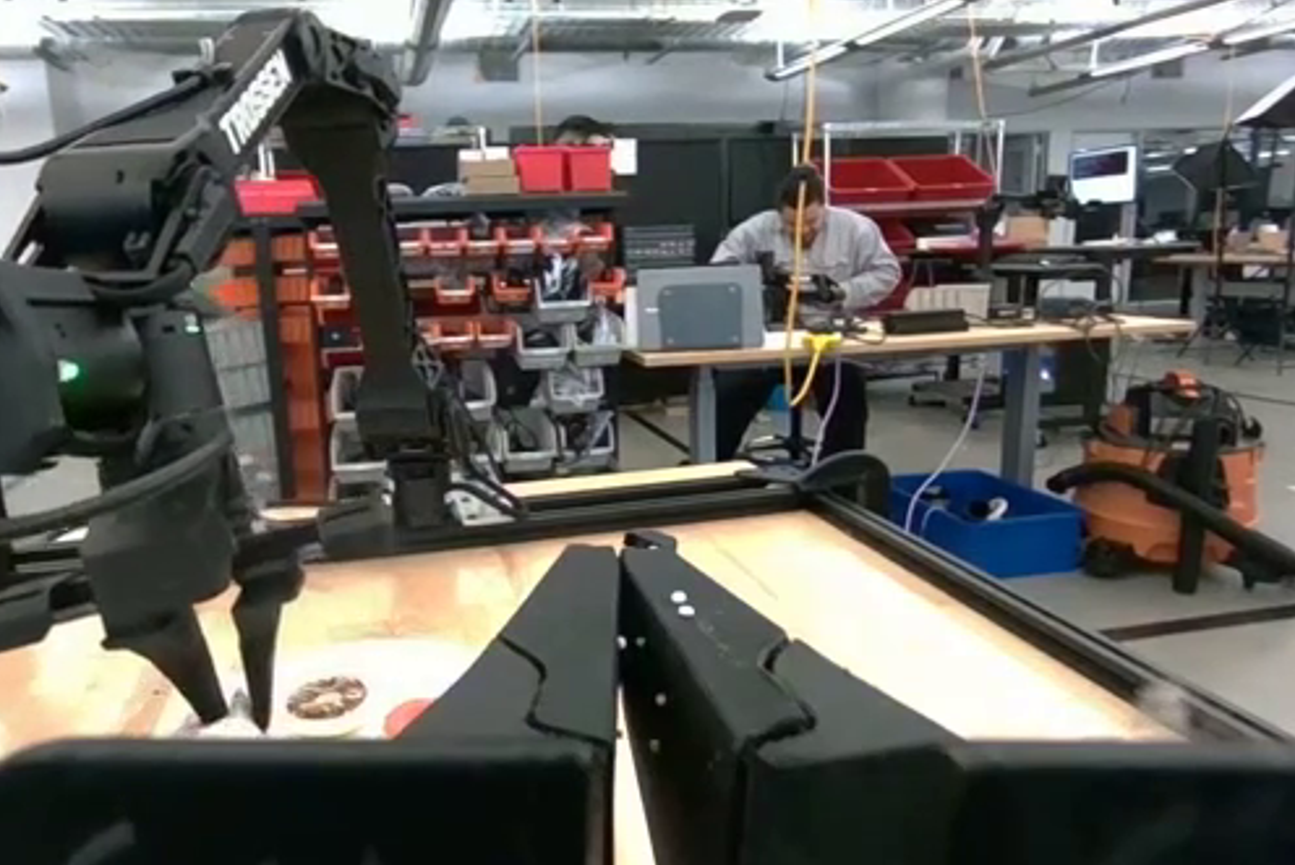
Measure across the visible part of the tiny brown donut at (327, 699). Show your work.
Physical span ≈ 4.2 cm
Edge pixels: (288, 699), (364, 699)
Apparent span = 364 − 288 = 76 px
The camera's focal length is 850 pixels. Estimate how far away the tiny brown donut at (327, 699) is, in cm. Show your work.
Depth = focal length × physical span / apparent span = 850 × 4.2 / 76 = 47.0 cm
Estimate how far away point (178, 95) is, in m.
0.399
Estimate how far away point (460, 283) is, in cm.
222.7
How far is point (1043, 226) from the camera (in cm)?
341.9
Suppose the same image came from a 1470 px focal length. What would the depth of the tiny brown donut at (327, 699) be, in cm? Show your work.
Depth = focal length × physical span / apparent span = 1470 × 4.2 / 76 = 81.2 cm
